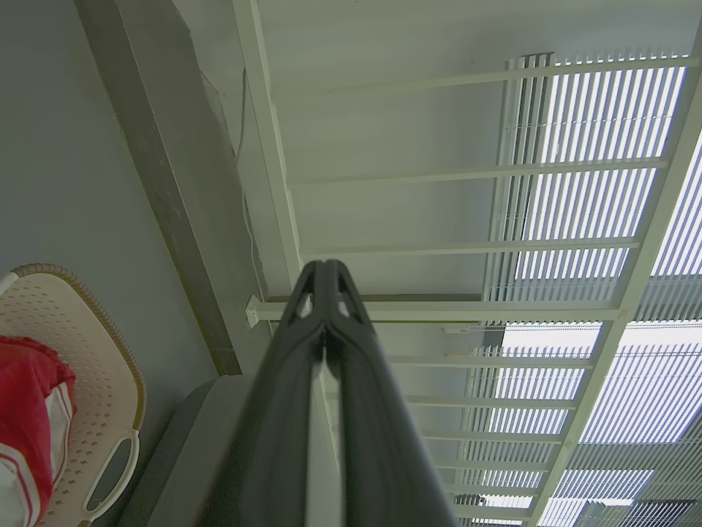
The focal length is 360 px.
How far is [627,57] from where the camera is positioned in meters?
0.83

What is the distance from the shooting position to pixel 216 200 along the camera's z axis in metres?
0.85

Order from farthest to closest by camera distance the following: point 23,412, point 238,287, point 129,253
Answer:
1. point 238,287
2. point 129,253
3. point 23,412

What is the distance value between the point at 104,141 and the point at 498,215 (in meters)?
0.88

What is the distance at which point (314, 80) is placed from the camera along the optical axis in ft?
2.91

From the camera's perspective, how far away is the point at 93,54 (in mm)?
545

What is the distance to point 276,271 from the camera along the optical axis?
47.58 inches

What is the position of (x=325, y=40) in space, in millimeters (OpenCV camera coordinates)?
(-59, -513, 800)

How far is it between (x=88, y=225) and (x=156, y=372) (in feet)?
1.11

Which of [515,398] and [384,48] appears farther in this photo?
[515,398]

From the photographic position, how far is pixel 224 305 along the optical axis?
879 mm

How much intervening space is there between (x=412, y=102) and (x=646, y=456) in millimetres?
1561

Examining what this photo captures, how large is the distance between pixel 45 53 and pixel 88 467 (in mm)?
583

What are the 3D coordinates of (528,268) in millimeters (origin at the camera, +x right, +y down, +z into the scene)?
(484, 14, 1041)

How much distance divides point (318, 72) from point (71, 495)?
36.88 inches

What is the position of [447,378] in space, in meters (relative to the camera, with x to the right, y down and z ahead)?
(0.310, 0.375, 1.220)

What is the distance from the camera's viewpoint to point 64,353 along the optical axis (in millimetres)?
434

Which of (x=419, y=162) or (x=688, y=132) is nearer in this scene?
(x=688, y=132)

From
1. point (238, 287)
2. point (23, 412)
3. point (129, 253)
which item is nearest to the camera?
point (23, 412)

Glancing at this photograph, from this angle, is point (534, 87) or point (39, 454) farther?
point (534, 87)

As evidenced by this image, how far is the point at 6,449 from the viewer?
0.33 m

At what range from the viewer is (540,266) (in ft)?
3.39

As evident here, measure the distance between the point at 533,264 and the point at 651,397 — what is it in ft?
2.33
